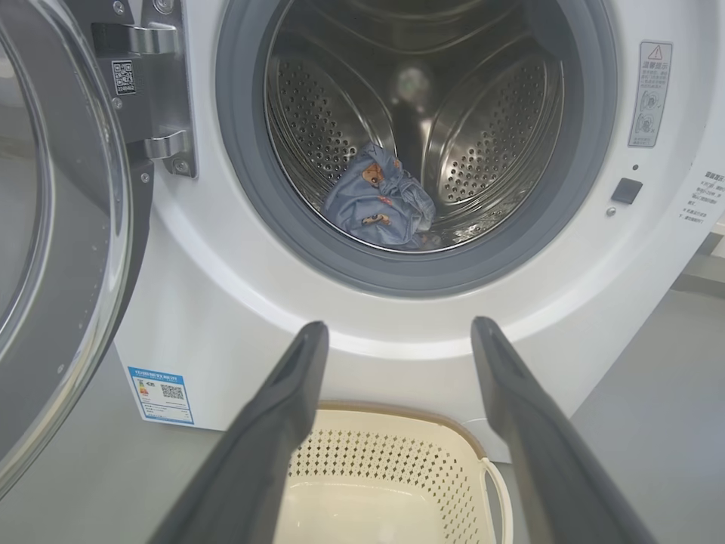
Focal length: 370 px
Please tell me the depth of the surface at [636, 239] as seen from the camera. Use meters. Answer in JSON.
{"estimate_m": 0.317}
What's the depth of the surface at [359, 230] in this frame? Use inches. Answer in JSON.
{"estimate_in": 18.1}
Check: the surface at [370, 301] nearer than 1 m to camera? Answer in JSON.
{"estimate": true}
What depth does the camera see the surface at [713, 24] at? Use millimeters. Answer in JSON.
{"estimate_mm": 214}
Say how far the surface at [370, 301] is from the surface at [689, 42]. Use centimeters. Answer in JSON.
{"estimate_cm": 34.8}
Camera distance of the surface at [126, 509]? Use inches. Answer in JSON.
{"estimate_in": 18.5}
